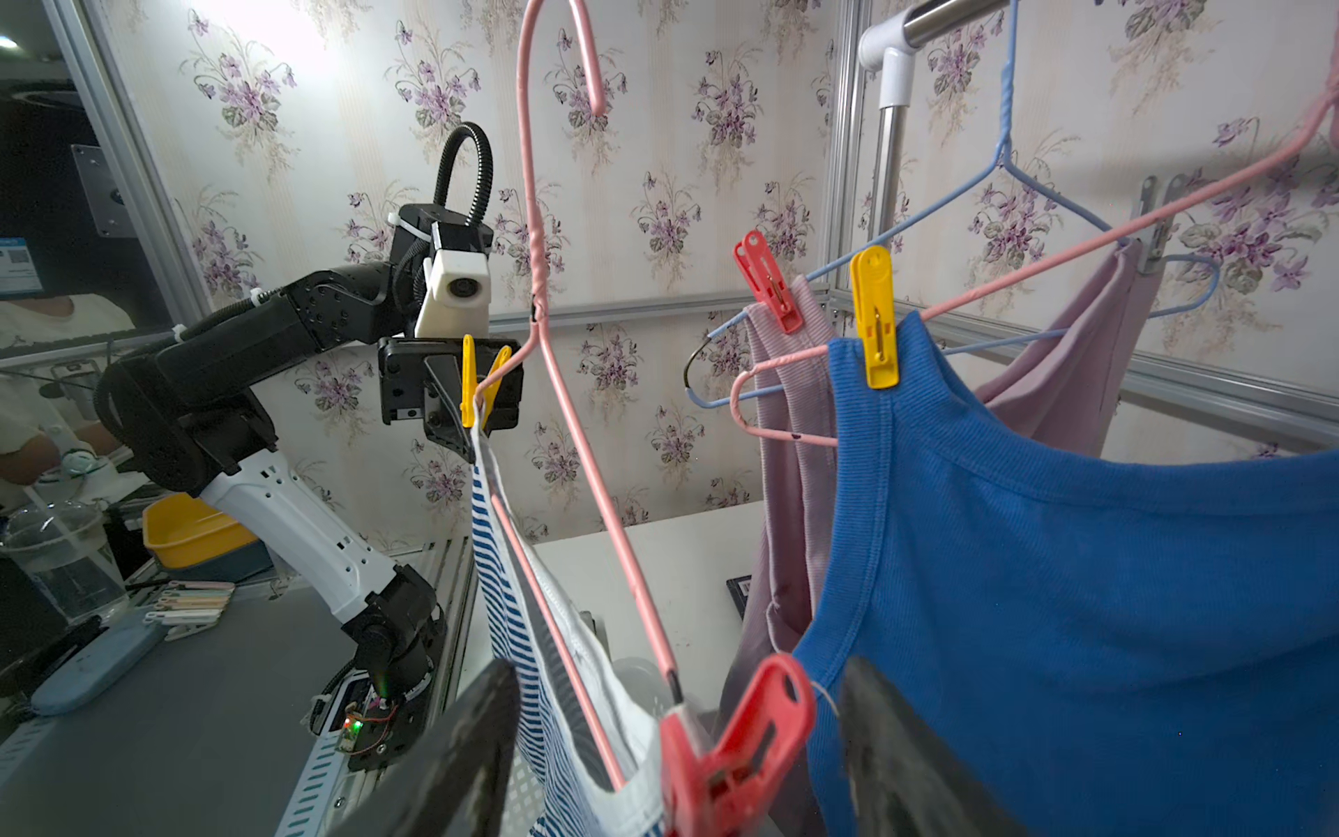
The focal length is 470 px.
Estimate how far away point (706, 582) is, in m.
0.77
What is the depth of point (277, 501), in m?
0.48
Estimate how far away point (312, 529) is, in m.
0.50
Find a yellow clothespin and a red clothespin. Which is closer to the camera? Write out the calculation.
Yellow clothespin: pixel (872, 266), depth ≈ 20.3 cm
Red clothespin: pixel (755, 259), depth ≈ 26.5 cm
Compare the depths: 20.3 < 26.5
Closer: yellow clothespin
